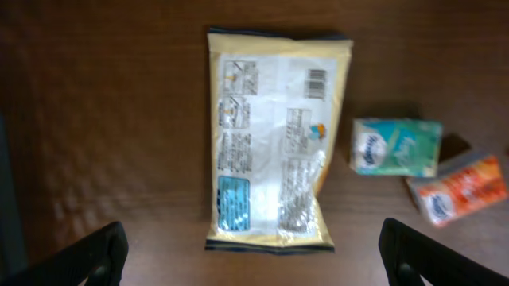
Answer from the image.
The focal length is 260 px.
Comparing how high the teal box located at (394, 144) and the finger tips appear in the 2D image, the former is higher.
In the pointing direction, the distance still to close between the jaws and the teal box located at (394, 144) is 14.4 centimetres.
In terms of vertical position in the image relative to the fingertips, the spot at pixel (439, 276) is further down.
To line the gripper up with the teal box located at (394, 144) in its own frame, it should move 13.1 centimetres to the right and 3.3 centimetres down.
